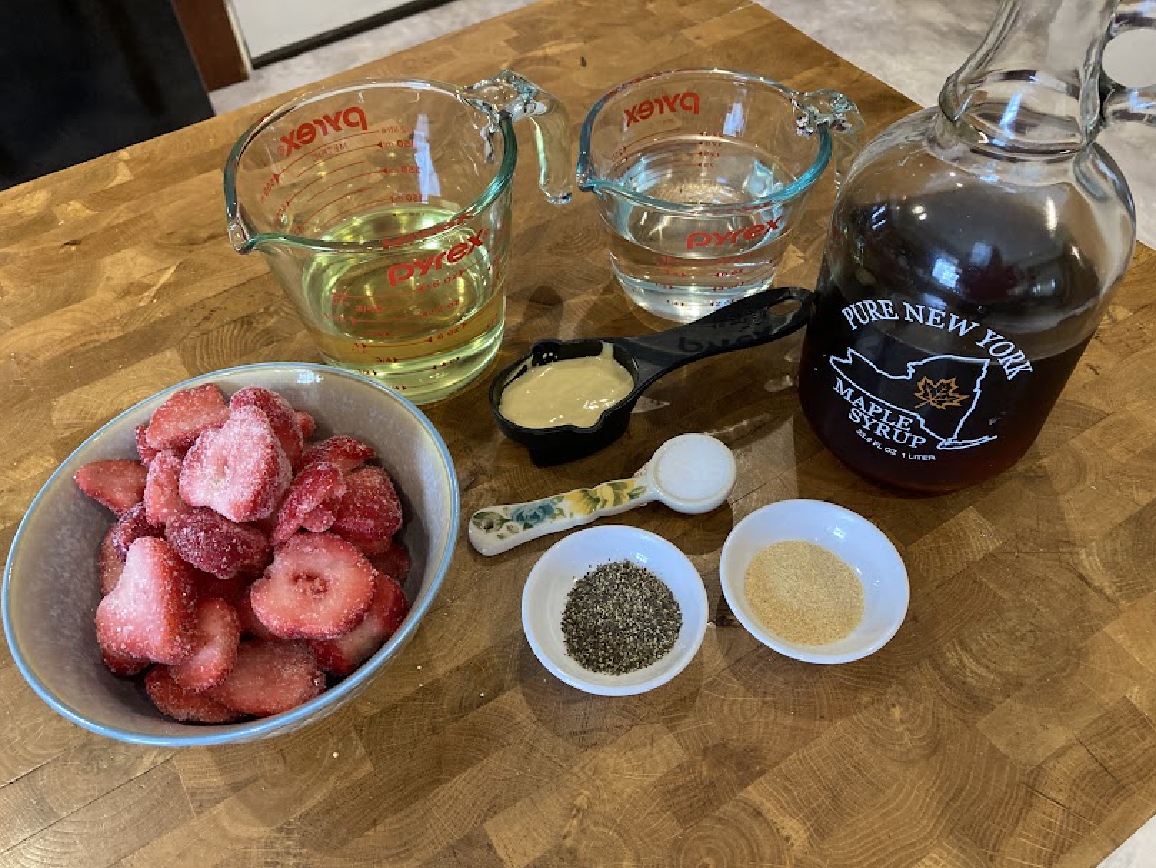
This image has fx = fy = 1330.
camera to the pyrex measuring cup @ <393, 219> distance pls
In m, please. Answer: Depth: 0.551 meters.
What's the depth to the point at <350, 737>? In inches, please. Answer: Approximately 17.5 inches.
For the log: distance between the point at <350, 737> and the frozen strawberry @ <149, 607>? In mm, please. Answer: About 83 millimeters.
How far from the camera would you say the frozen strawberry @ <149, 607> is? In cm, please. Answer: It's about 40.8 centimeters away.
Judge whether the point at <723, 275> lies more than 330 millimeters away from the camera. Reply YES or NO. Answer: YES
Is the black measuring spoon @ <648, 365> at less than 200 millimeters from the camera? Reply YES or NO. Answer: NO
